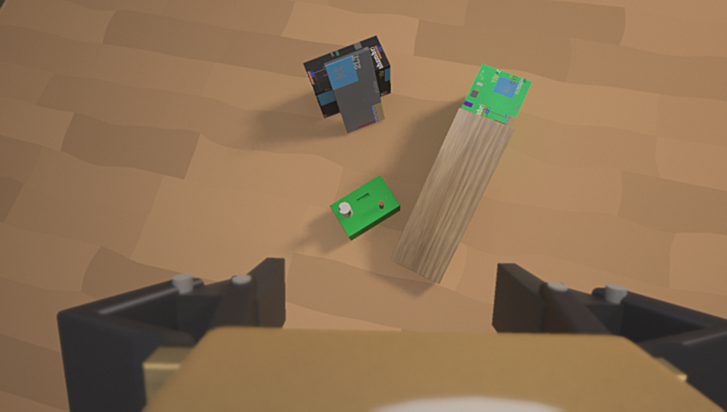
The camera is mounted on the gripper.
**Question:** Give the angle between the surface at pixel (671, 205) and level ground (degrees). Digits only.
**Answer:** 0

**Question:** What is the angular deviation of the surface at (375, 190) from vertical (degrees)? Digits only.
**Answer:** 90

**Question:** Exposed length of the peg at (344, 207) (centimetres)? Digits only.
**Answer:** 2.2

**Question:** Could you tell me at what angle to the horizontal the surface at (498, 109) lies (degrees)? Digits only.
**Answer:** 0

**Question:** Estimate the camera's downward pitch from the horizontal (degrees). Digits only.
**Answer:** 74

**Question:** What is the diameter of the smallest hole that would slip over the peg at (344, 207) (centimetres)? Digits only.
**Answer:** 1.2

